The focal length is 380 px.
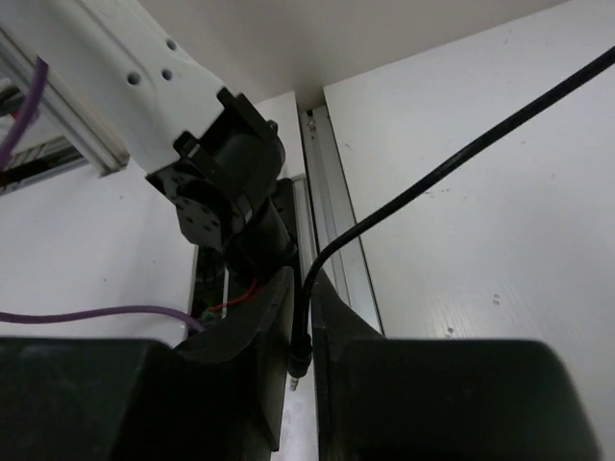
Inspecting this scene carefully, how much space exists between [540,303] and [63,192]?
643mm

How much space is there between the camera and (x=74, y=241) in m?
0.480

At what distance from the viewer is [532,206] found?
1.008 ft

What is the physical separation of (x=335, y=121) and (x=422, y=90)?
112 mm

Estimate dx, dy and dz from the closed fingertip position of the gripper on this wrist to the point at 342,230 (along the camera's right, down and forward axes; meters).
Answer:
(0.031, -0.016, 0.210)

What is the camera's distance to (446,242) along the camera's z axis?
1.021 feet

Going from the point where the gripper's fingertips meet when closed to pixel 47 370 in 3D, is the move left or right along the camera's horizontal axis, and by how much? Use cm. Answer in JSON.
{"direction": "left", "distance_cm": 1.7}

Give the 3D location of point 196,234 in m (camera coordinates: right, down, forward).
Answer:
(-0.088, 0.005, 0.279)

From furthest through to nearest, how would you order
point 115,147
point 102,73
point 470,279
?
point 115,147 > point 470,279 > point 102,73

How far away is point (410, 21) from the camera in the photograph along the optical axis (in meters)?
0.493

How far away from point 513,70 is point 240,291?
0.391 metres

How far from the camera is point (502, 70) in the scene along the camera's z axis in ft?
1.438

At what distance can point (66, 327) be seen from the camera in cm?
38.2

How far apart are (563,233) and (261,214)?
0.754 ft

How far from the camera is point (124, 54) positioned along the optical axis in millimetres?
201

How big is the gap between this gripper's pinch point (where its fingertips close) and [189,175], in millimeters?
121

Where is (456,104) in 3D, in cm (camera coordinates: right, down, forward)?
(15.9, -13.9, 42.3)

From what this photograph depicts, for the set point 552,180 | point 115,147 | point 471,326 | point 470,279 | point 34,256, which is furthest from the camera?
point 115,147

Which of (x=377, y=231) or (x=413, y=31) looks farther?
(x=413, y=31)

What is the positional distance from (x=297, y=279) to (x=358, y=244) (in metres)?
0.065

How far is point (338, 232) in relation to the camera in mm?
359

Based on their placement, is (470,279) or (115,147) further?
(115,147)

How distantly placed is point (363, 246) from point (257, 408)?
0.903 ft

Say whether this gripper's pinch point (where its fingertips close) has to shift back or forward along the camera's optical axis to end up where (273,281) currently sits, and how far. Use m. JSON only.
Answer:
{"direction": "back", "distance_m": 0.024}

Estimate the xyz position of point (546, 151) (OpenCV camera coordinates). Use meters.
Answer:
(0.209, -0.070, 0.340)

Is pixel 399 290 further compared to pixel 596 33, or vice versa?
pixel 596 33

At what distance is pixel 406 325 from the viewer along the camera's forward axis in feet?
0.905
